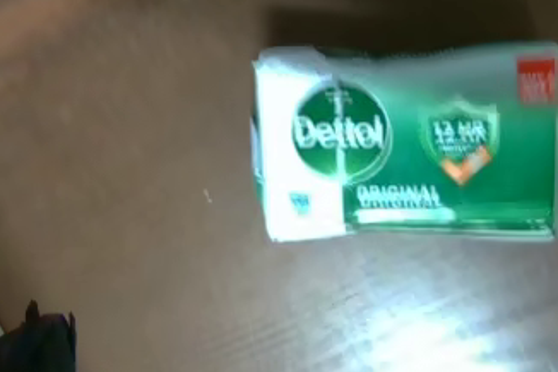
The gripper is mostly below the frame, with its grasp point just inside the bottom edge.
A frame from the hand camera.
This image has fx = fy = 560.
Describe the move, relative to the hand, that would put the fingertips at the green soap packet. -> Go 16mm to the right, 12mm up and 70mm forward.
